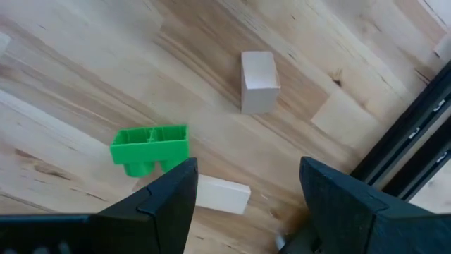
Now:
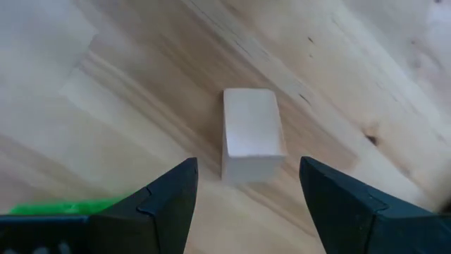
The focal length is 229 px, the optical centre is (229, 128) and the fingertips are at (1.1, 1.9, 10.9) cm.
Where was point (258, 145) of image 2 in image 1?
[263, 81]
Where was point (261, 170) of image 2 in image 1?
[266, 100]
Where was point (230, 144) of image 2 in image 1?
[247, 82]
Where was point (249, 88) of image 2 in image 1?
[257, 51]
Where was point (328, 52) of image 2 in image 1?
[305, 24]
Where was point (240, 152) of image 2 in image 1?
[253, 86]
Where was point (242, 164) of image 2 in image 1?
[254, 96]
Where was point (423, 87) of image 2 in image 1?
[369, 46]
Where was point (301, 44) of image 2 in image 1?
[288, 20]
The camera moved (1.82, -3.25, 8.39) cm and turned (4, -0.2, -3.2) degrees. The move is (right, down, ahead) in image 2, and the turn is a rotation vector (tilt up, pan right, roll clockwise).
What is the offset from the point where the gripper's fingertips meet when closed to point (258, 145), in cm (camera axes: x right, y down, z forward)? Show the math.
In image 1: (263, 81)
Lens distortion: small
Corrected for the turn = (263, 81) rotated by (-4, 0.2, 3.2) degrees = (266, 99)
Shift in y = 99 - 145 = -46 px
Pixels from centre = 99 - 128 = -29 px
Depth = (focal length * move down - pixels from centre * move ahead) / shift = (229 * (-3.25) - (-29) * 8.39) / (-46) = (-744.25 - (-243.31)) / (-46) = -500.94 / (-46) = 10.9 cm
Right of the camera = (x - centre x) * depth / focal length = (258 - 229) * 10.9 / 229 = 1.4 cm
Down from the camera = (y - centre y) * depth / focal length = (145 - 128) * 10.9 / 229 = 0.8 cm
Offset = (right, down, depth) - fingertips = (1.4, 0.8, 10.9) - (1.1, 1.9, 10.9) = (0.3, -1.1, 0.0) cm
Between the fingers? yes
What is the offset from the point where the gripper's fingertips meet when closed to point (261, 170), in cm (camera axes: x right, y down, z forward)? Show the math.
In image 1: (266, 100)
Lens distortion: small
Corrected for the turn = (266, 100) rotated by (-4, 0.2, 3.2) degrees = (268, 118)
Shift in y = 118 - 170 = -52 px
Pixels from centre = 118 - 128 = -10 px
Depth = (focal length * move down - pixels from centre * move ahead) / shift = (229 * (-3.25) - (-10) * 8.39) / (-52) = (-744.25 - (-83.9)) / (-52) = -660.35 / (-52) = 12.7 cm
Right of the camera = (x - centre x) * depth / focal length = (261 - 229) * 12.7 / 229 = 1.8 cm
Down from the camera = (y - centre y) * depth / focal length = (170 - 128) * 12.7 / 229 = 2.3 cm
Offset = (right, down, depth) - fingertips = (1.8, 2.3, 12.7) - (1.1, 1.9, 10.9) = (0.7, 0.4, 1.8) cm
Between the fingers? maybe
